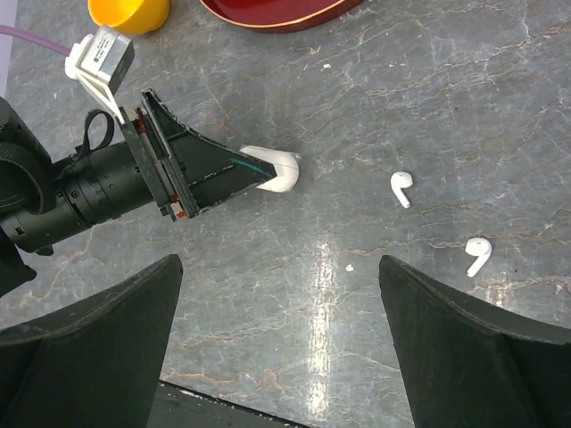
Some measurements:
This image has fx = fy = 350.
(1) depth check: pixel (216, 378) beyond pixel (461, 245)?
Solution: yep
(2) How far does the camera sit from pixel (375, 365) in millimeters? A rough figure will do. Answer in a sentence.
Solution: The camera is 303 mm from pixel (375, 365).
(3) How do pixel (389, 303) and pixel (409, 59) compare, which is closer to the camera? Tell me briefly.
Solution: Looks like pixel (389, 303).
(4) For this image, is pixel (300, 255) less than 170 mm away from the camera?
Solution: nope
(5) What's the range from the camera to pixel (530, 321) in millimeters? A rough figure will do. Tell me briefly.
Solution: Somewhere near 80 mm.
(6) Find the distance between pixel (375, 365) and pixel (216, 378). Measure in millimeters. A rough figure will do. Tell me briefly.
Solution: Around 171 mm, point to point.
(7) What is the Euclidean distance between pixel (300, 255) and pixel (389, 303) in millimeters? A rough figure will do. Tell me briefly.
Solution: roughly 211 mm
